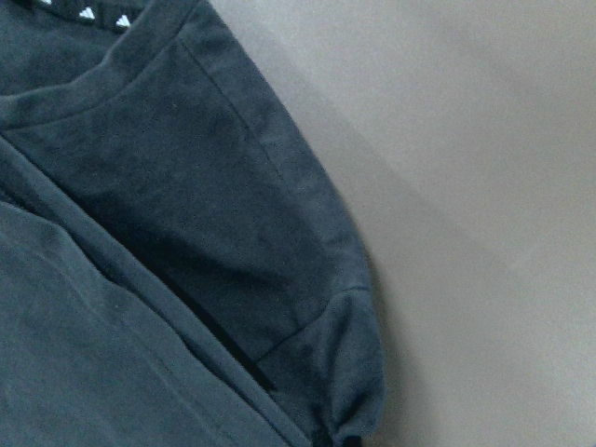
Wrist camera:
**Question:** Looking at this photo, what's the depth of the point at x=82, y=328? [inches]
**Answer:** Around 7.9 inches.

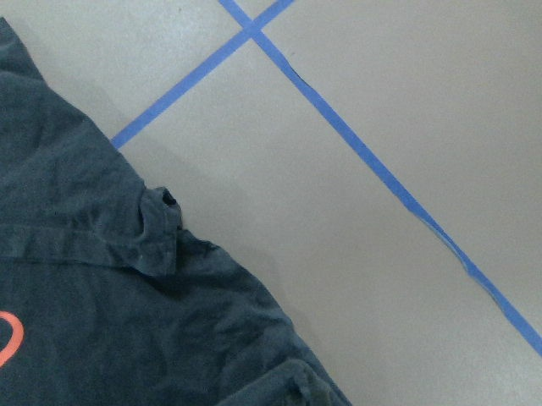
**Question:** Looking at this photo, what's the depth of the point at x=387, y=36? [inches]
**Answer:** Around 12.6 inches.

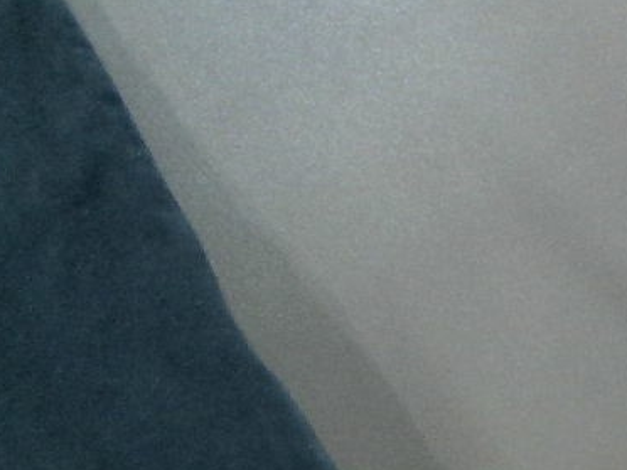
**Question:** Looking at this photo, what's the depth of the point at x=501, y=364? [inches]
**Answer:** Around 6.9 inches.

